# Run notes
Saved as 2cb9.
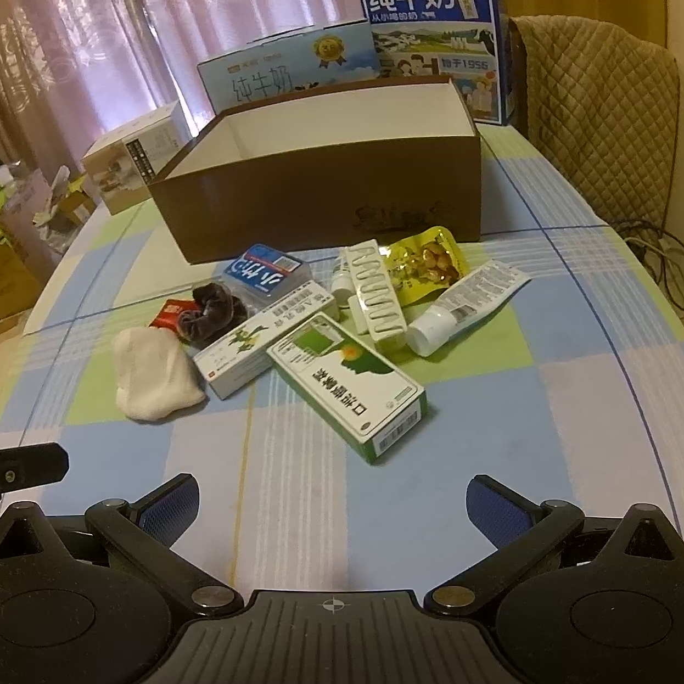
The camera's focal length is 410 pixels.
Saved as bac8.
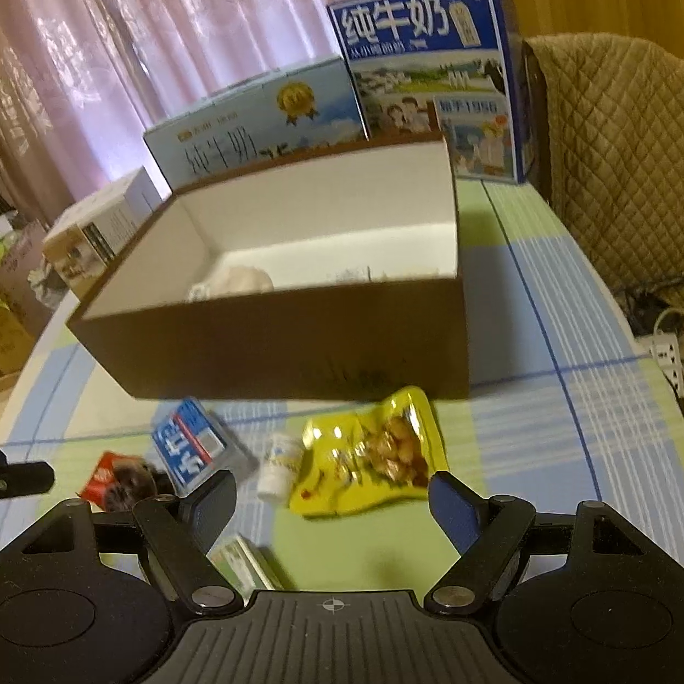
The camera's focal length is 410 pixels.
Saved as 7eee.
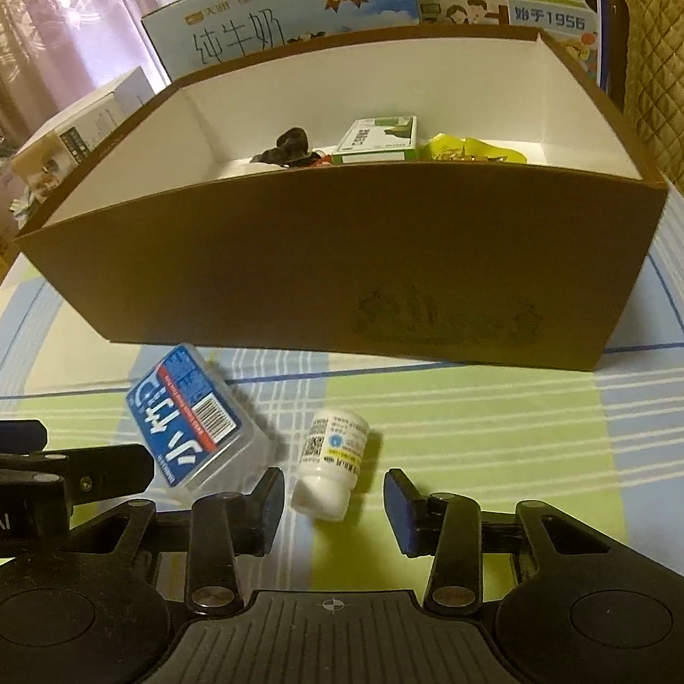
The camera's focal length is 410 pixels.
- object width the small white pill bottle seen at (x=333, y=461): 2.7 centimeters
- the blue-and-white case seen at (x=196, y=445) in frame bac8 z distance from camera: 30.3 centimeters
